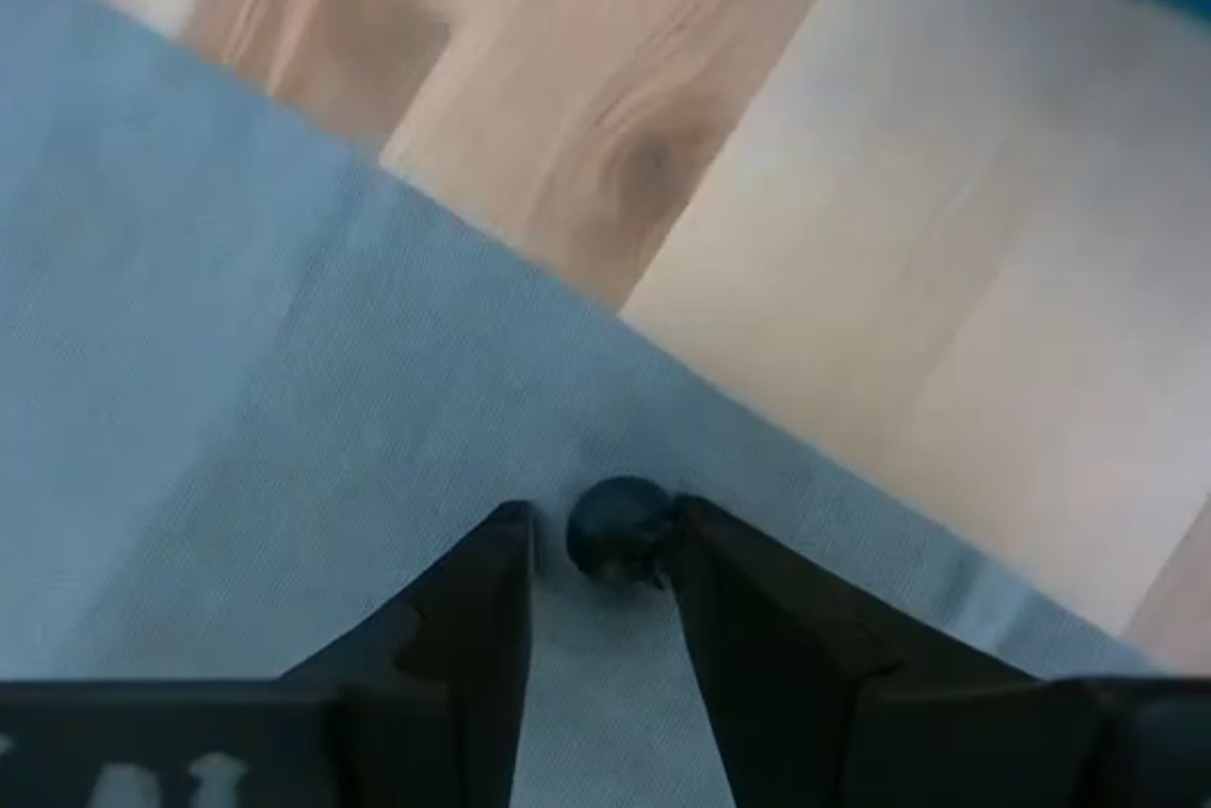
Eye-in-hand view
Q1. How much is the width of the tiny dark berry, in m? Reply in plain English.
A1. 0.014 meters wide.

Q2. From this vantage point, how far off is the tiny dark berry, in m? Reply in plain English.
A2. The tiny dark berry sits about 0.098 meters away.

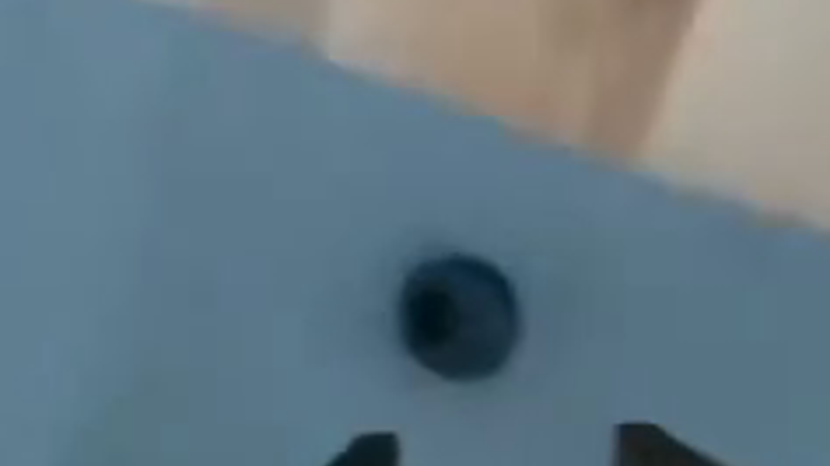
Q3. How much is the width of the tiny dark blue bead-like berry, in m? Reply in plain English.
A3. 0.015 meters wide.

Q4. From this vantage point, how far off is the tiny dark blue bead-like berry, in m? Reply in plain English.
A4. The tiny dark blue bead-like berry sits about 0.146 meters away.

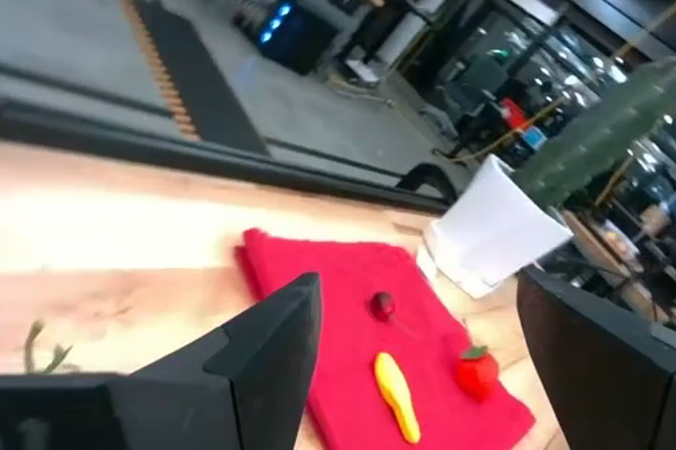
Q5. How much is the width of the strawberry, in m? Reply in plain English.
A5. 0.041 meters wide.

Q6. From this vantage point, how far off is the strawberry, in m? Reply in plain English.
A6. The strawberry sits about 0.384 meters away.

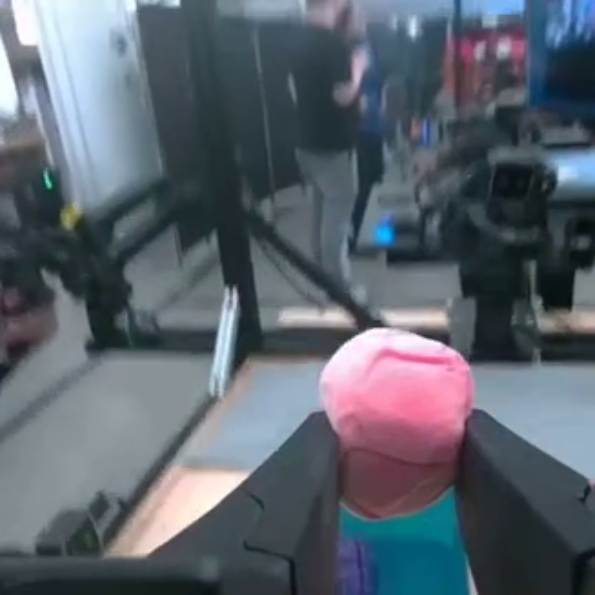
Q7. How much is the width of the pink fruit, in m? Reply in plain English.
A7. 0.023 meters wide.

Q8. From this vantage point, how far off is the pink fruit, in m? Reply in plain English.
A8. The pink fruit sits about 0.096 meters away.

